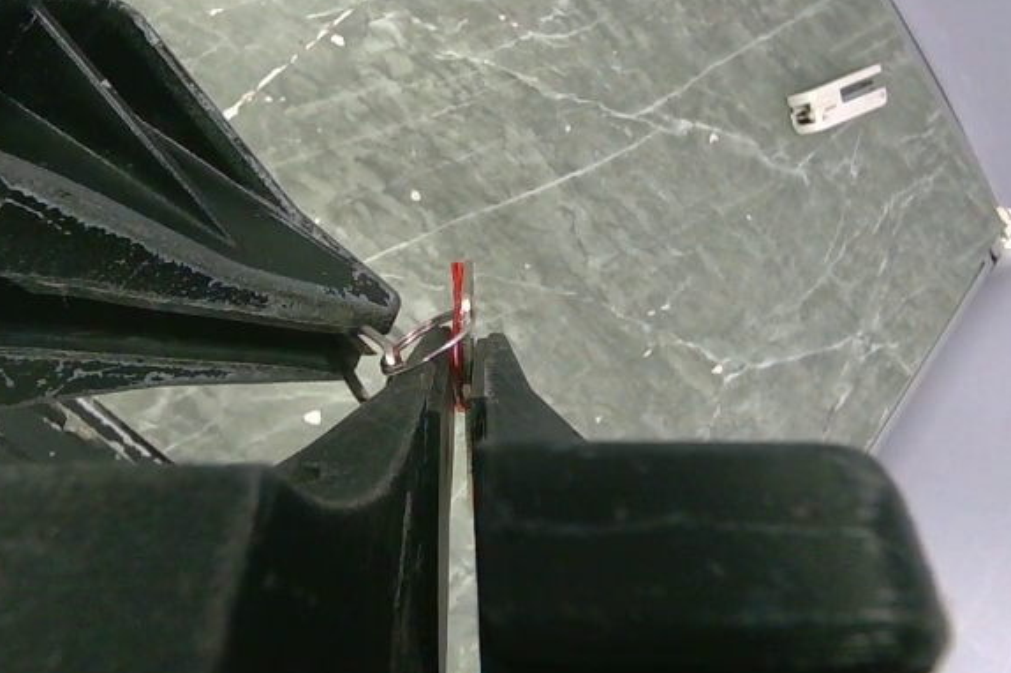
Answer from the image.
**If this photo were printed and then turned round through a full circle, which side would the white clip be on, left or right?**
right

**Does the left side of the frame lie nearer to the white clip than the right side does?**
no

